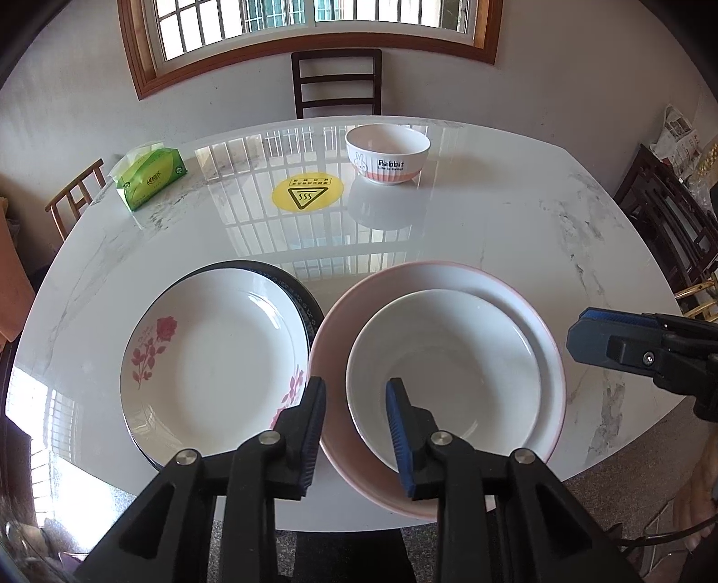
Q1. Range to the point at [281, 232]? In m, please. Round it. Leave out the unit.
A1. 0.31

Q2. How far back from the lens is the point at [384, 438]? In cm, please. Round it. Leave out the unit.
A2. 12

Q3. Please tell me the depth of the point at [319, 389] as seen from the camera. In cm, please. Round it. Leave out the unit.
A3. 11

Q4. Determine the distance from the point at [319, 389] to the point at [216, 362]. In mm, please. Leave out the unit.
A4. 142

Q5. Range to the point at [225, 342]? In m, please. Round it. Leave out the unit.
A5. 0.21

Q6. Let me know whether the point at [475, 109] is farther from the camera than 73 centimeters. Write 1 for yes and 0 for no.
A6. 1

